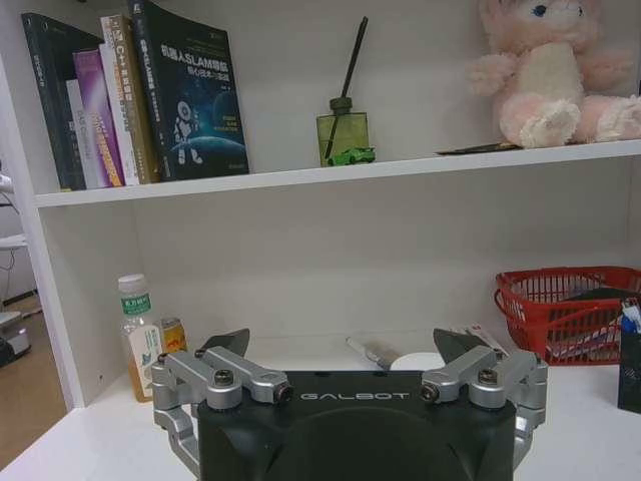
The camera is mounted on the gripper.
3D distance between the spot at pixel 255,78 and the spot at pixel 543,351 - 68.5 centimeters
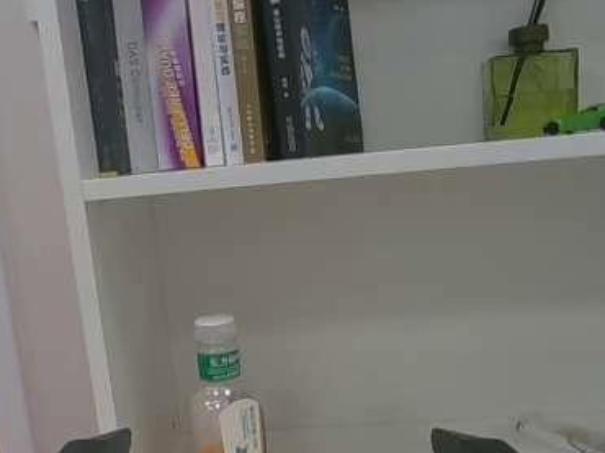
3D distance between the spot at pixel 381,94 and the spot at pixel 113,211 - 33.9 centimeters
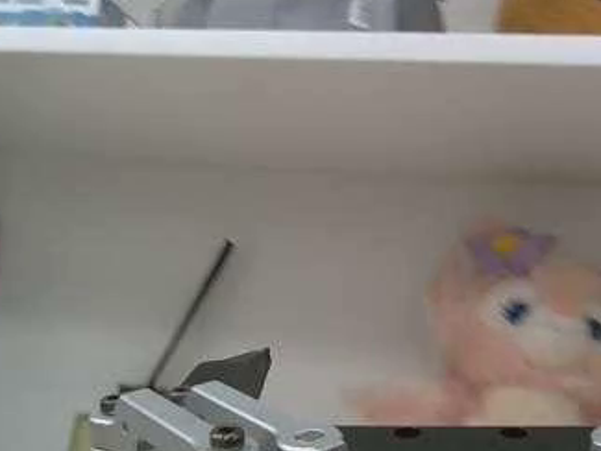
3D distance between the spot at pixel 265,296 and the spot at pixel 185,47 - 4.2 centimeters
